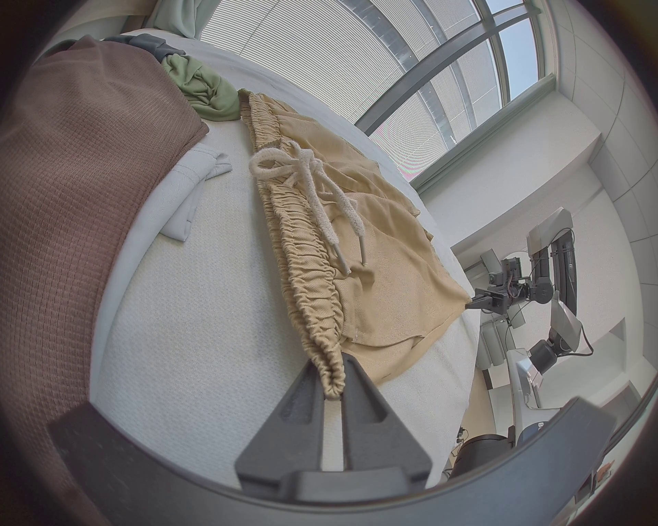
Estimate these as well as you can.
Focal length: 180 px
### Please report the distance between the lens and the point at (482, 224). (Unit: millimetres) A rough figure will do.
1527

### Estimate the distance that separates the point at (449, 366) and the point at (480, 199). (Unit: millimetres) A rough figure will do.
2139

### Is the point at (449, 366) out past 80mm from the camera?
Yes

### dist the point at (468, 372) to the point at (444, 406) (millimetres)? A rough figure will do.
185

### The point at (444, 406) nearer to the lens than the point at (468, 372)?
Yes

